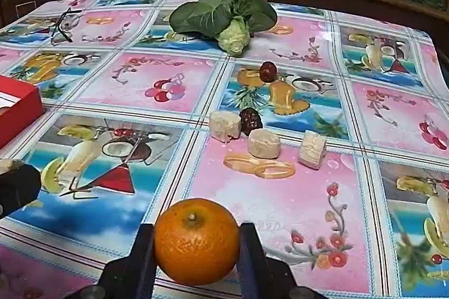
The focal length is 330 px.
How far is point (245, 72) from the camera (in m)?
0.353
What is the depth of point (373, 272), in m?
0.161
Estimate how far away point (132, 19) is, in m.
0.484
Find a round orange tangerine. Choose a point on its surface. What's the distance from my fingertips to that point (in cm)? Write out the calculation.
Where the fingertips would meet: at (196, 242), depth ≈ 12.9 cm
Round orange tangerine: at (197, 241), depth ≈ 9.7 cm
Ahead = object depth − fingertip depth = 9.7 − 12.9 = -3.2 cm
Right of the fingertips ≈ 0.0 cm
Down from the fingertips ≈ -0.9 cm
Straight-line distance = √(ahead² + right² + down²) = √((-3.2)² + 0.0² + (-0.9)²) = 3.3 cm
